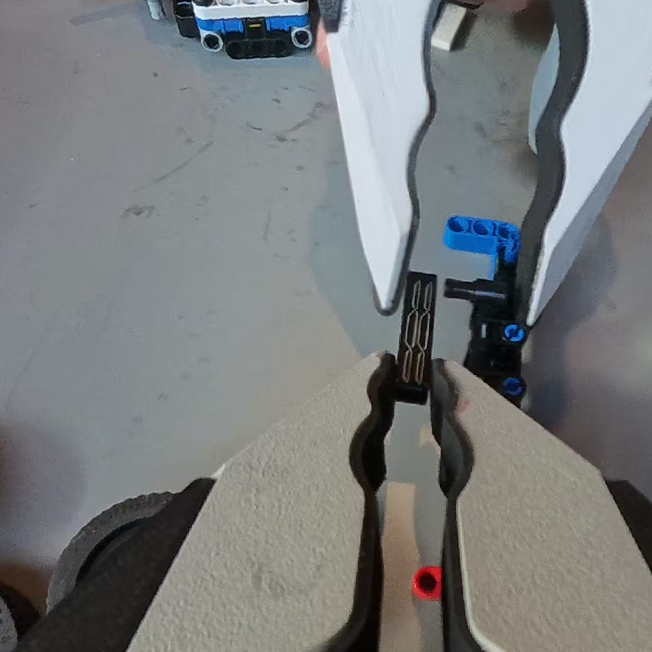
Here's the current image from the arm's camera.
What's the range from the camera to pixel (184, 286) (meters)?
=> About 0.202 m.
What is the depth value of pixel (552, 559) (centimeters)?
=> About 7.4 cm.
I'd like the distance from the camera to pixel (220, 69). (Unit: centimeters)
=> About 25.4 cm.
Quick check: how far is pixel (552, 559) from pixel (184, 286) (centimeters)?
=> About 15.1 cm.
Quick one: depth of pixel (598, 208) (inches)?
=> About 6.1 in.
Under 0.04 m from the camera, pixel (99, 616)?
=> Nope.
